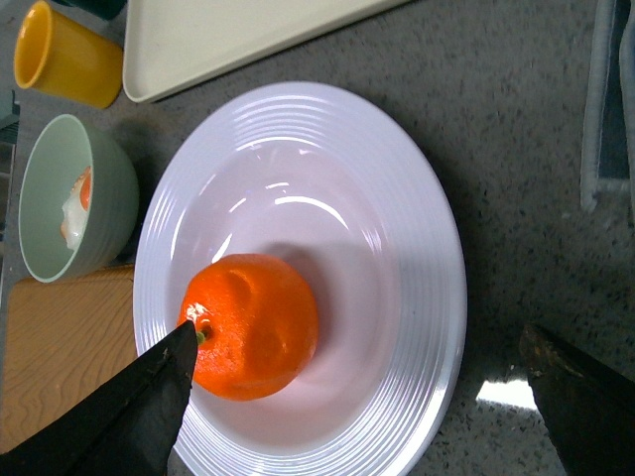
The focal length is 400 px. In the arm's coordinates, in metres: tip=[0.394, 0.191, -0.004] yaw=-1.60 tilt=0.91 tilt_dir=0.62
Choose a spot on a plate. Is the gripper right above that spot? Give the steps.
Plate: at (299, 173)
Spot straight below the gripper: (439, 323)
Gap right in the picture ~ -0.081 m
Gap up in the picture ~ 0.079 m
Picture right, in the arm's axes = (cos(yaw), sin(yaw)) = (cos(-1.60), sin(-1.60)) = (-0.029, -1.000)
Picture up, in the arm's axes = (-sin(yaw), cos(yaw)) = (1.000, -0.029)
Move = gap right * picture right + gap up * picture up = -0.081 * (-0.029, -1.000) + 0.079 * (1.000, -0.029) = (0.081, 0.079) m
New position = tip + move = (0.394, 0.191) + (0.081, 0.079) = (0.475, 0.270) m
Length of the move = sqrt(0.081**2 + 0.079**2) = 0.113 m
Lined up (within 0.02 m)? 0.113 >= 0.02, so no
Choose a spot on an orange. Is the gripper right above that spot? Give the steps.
Orange: at (250, 304)
Spot straight below the gripper: (439, 323)
Gap right in the picture ~ -0.076 m
Gap up in the picture ~ 0.006 m
Picture right, in the arm's axes = (cos(yaw), sin(yaw)) = (cos(-1.60), sin(-1.60)) = (-0.029, -1.000)
Picture up, in the arm's axes = (-sin(yaw), cos(yaw)) = (1.000, -0.029)
Move = gap right * picture right + gap up * picture up = -0.076 * (-0.029, -1.000) + 0.006 * (1.000, -0.029) = (0.008, 0.076) m
New position = tip + move = (0.394, 0.191) + (0.008, 0.076) = (0.402, 0.267) m
Length of the move = sqrt(0.008**2 + 0.076**2) = 0.076 m
Lined up (within 0.02 m)? 0.076 >= 0.02, so no
